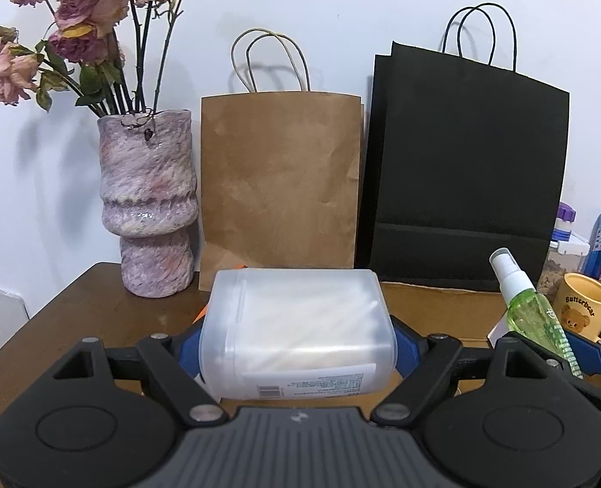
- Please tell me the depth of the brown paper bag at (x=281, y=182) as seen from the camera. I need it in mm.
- 379 mm.
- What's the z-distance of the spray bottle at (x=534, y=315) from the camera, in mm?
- 148 mm.
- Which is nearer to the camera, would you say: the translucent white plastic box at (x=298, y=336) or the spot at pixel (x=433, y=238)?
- The translucent white plastic box at (x=298, y=336).
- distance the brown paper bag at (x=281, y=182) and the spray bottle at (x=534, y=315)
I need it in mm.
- 304 mm.
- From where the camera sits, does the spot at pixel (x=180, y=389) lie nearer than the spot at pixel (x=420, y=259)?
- Yes.
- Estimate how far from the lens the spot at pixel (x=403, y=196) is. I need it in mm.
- 331 mm.
